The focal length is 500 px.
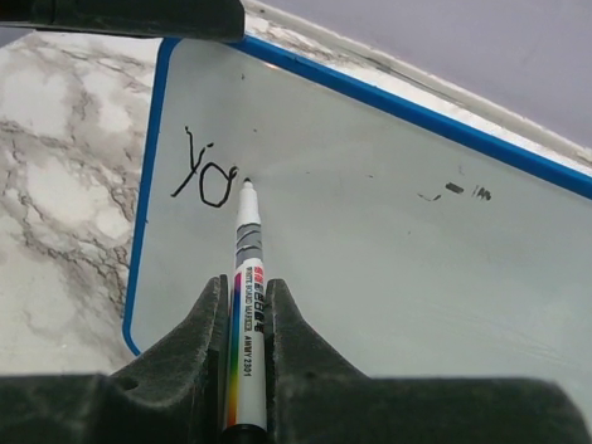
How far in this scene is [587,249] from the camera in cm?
17.9

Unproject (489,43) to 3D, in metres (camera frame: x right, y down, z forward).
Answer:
(0.212, -0.196, 0.551)

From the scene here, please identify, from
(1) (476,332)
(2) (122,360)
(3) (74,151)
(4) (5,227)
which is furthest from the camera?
(3) (74,151)

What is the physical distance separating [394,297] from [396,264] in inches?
0.67

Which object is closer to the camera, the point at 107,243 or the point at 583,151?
the point at 107,243

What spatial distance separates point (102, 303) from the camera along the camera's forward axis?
1.124ft

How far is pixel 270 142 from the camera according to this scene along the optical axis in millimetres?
203

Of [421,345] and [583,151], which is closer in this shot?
[421,345]

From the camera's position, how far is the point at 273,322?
10.9cm

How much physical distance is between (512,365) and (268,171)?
5.20 inches

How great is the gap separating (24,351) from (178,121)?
0.20 meters

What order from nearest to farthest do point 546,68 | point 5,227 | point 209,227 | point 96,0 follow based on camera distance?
point 96,0 → point 209,227 → point 5,227 → point 546,68

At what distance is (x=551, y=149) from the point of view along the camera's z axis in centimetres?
55.1

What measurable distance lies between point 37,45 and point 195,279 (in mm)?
402

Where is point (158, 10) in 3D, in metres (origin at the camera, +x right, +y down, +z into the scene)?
(-0.043, -0.066, 0.151)

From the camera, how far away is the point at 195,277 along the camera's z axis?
0.831 ft

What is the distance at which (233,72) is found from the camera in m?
0.20

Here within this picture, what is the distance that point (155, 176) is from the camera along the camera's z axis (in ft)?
0.76

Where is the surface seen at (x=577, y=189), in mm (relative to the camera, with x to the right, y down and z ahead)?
(96, -11, 171)

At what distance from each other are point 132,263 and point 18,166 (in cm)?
21.4

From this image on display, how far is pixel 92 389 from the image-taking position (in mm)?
40

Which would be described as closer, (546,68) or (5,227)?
(5,227)

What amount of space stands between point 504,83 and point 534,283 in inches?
17.44
